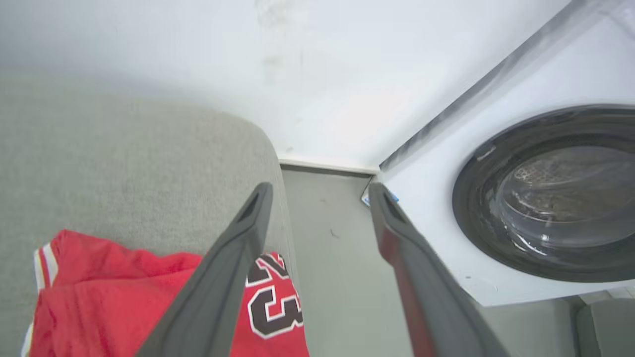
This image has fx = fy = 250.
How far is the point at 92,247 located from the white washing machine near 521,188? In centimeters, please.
approx 77.5 cm
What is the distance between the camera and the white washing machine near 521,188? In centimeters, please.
Looks like 57.0 cm.
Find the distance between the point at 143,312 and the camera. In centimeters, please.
It's about 16.6 cm away.
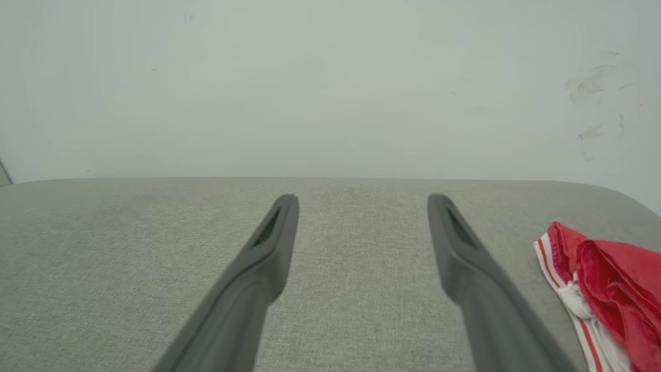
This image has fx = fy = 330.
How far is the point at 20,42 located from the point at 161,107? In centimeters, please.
approx 35.0 cm
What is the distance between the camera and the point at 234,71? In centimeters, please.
Looks like 65.5 cm.
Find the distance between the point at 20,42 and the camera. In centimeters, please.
It's about 73.3 cm away.
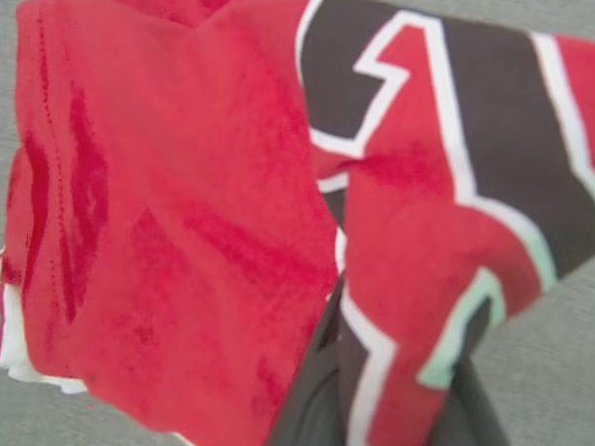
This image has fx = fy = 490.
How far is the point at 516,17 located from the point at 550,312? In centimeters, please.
approx 12.6 cm
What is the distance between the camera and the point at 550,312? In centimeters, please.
Looks like 18.3 cm.
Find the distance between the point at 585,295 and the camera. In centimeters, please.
It's about 18.3 cm away.
